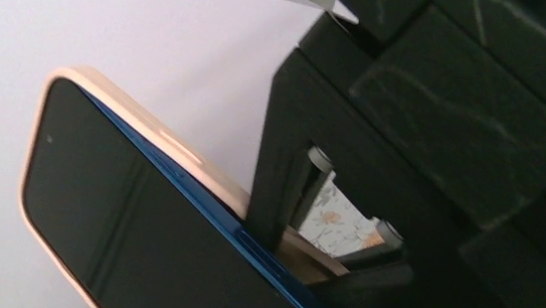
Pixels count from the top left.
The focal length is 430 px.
Which of the surface at (329, 234) and the surface at (5, 136) is at the front, depth-wise?
I'd say the surface at (5, 136).
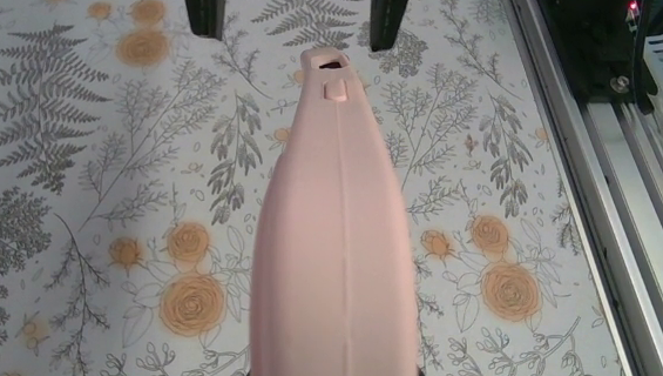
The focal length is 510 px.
Which of the surface at (582, 135) and the surface at (277, 241) is at the front, depth-wise?
I'd say the surface at (277, 241).
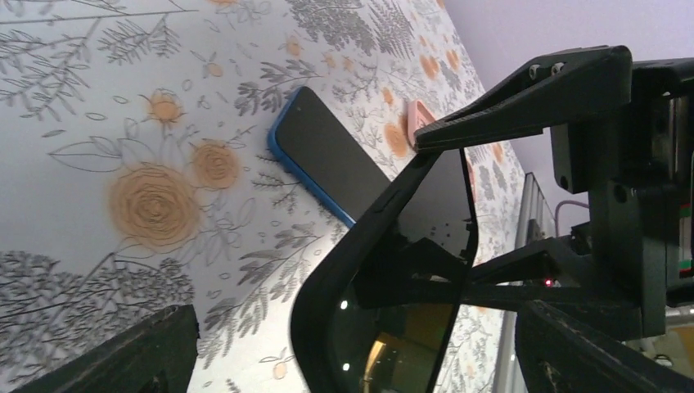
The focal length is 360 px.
Which of the surface at (498, 267) and the surface at (529, 102) is at the front, depth-wise?
I'd say the surface at (529, 102).
